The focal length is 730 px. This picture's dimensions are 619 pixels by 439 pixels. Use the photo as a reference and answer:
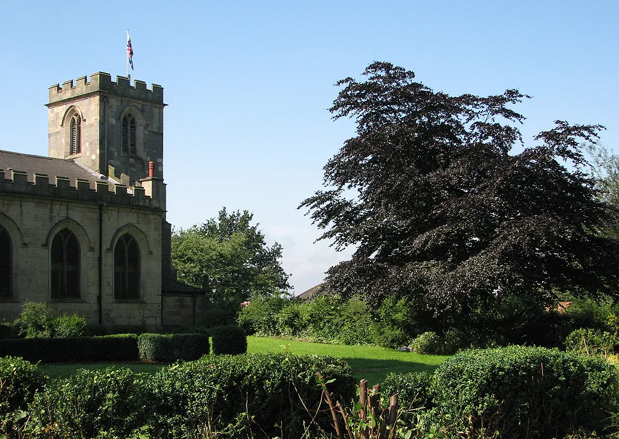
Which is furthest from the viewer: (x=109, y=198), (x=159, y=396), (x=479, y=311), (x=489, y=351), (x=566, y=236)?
(x=109, y=198)

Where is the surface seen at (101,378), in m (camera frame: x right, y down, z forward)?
(-2.46, 1.88, 8.67)

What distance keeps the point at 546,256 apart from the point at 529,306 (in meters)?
2.85

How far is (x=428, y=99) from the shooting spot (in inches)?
1053

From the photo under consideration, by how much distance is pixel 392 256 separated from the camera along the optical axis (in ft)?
88.7

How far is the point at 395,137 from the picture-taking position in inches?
1030

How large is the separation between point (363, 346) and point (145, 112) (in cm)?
1733

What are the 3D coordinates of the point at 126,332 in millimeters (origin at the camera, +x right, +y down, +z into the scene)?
(-7392, 4582, 29656)

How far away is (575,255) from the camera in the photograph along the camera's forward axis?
24.9 meters

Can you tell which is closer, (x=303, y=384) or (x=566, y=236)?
(x=303, y=384)

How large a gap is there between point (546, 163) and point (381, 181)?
18.3ft

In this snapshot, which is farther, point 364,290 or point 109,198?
point 109,198

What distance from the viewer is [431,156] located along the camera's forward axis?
2703 centimetres

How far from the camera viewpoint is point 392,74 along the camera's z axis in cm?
2758

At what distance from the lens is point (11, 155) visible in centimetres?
3369

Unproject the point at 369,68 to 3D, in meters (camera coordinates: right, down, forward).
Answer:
(2.26, -5.73, 27.89)

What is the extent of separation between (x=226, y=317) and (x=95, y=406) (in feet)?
101

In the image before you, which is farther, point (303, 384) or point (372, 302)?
point (372, 302)

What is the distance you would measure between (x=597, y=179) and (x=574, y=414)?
21789 mm

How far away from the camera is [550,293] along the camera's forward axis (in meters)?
25.8

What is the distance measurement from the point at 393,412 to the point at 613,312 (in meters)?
20.6

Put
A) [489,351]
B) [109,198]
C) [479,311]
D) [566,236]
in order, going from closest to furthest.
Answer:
[489,351]
[566,236]
[479,311]
[109,198]

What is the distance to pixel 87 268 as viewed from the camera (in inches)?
1227
